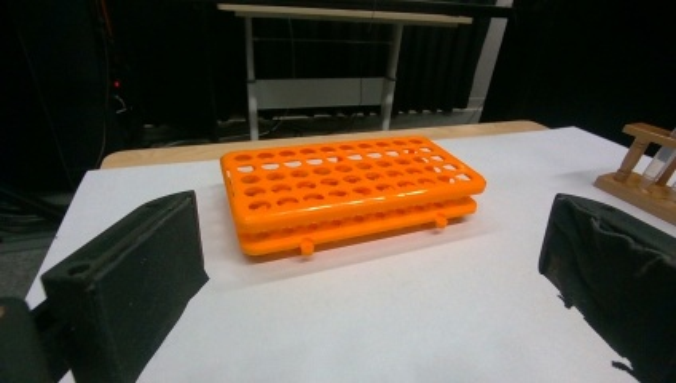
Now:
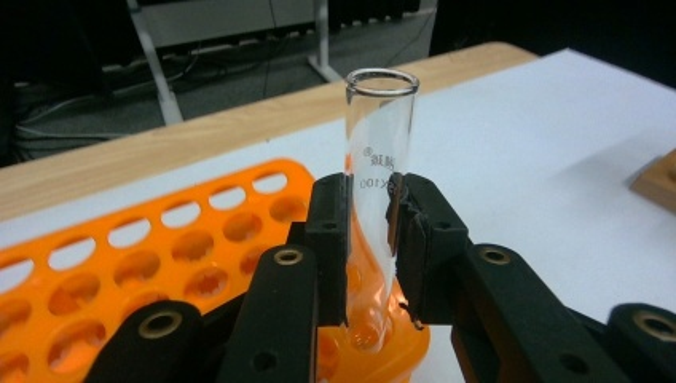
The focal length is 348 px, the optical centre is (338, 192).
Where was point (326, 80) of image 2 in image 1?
hidden
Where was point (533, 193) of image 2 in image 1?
[538, 180]
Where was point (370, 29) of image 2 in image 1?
[423, 117]
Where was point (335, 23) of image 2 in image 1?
[395, 109]
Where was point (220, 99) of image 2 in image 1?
hidden
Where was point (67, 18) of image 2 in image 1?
[206, 82]
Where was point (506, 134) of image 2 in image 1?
[526, 158]
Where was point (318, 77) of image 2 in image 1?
hidden
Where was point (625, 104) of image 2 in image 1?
[604, 154]
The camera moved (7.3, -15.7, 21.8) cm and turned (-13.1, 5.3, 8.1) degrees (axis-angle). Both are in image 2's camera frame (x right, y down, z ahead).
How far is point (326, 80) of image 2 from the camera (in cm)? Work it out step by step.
In image 1: hidden, so can't triangulate
Depth by eye ≈ 167.4 cm
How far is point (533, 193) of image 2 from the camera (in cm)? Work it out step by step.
In image 1: (538, 180)
Lens distortion: small
Without the rotation = (538, 180) rotated by (13.1, -5.3, -8.1) degrees = (495, 75)
Shift in y = 75 - 193 = -118 px
Pixels from centre = 75 - 192 = -117 px
Depth = (focal length * move down - pixels from centre * move ahead) / shift = (348 * (-15.7) - (-117) * 21.8) / (-118) = (-5463.6 - (-2550.6)) / (-118) = -2913 / (-118) = 24.7 cm
